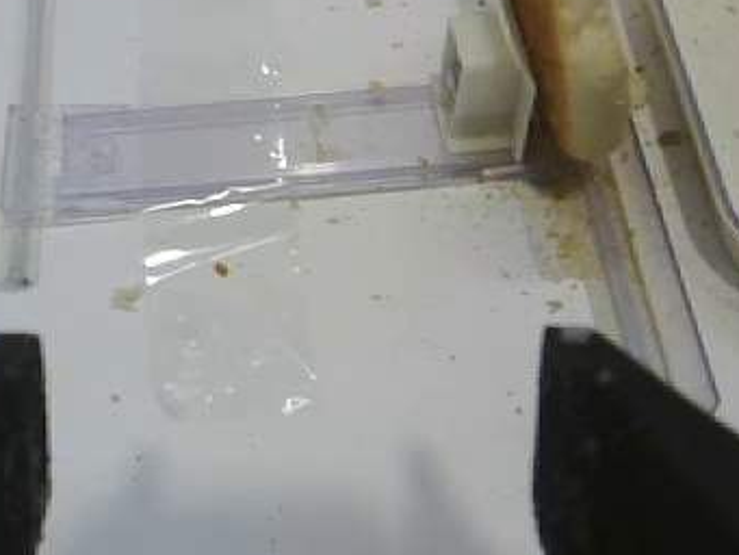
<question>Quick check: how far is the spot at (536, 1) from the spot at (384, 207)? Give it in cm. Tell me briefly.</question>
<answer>About 6.1 cm.</answer>
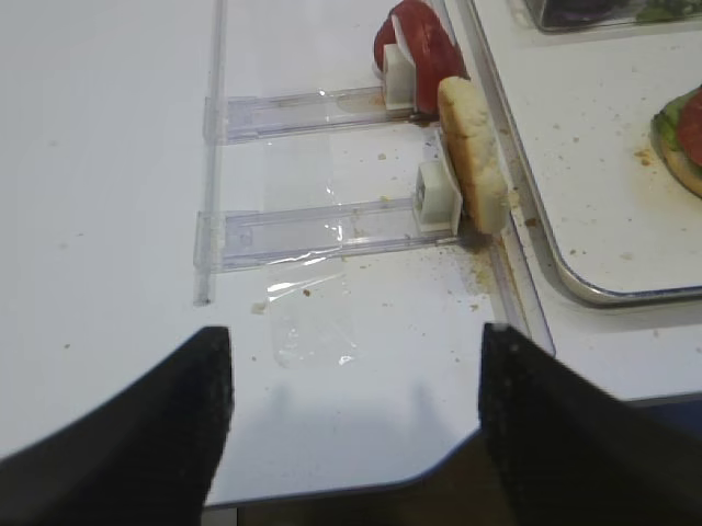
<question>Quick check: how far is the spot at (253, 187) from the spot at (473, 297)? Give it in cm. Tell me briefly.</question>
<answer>About 12.6 cm.</answer>
